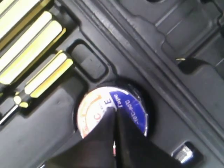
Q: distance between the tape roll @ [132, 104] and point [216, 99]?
Roughly 6.2 cm.
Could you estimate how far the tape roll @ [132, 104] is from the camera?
Roughly 11.3 cm.
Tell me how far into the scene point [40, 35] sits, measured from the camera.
Roughly 12.4 cm.
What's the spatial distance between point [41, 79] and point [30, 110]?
Roughly 2.5 cm.
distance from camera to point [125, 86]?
Roughly 11.9 cm.
